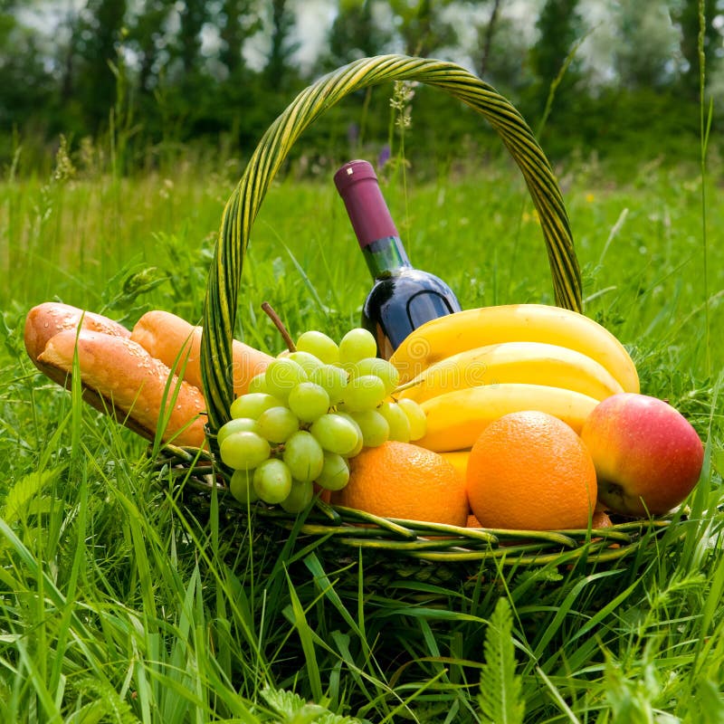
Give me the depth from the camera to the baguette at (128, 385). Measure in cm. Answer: 78.3 centimetres
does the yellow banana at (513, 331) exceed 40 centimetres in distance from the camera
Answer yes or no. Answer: Yes
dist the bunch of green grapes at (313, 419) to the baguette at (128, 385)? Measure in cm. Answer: 16.8 centimetres
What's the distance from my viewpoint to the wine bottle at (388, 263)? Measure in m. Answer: 0.912 metres
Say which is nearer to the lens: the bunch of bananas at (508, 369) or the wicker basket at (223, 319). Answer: The wicker basket
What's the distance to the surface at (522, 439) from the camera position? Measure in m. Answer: 0.697 metres
